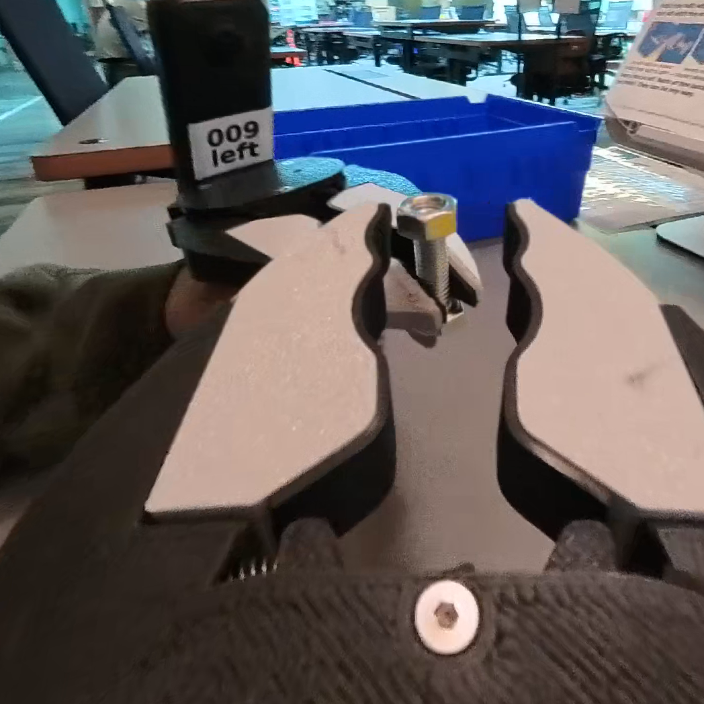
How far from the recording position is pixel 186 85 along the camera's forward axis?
0.217 meters

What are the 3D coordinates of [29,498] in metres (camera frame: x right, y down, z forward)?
(-0.137, 0.057, 0.285)

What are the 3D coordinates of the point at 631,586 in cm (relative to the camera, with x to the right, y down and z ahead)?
(2.7, 2.2, 5.4)

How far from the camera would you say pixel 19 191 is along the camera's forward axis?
11.371 ft

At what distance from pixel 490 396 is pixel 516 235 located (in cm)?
20.0

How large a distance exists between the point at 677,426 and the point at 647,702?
3.4 centimetres

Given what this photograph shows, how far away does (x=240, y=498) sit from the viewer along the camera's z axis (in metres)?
0.072

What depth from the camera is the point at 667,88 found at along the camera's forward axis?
360 millimetres

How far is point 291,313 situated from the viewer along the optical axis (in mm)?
95

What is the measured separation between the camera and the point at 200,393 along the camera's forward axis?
84mm

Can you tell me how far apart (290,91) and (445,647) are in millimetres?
1268

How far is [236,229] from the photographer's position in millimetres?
205

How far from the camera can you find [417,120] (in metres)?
0.592

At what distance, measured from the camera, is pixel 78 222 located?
1.972 feet

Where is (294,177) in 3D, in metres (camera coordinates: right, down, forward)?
(-0.025, -0.079, 0.238)
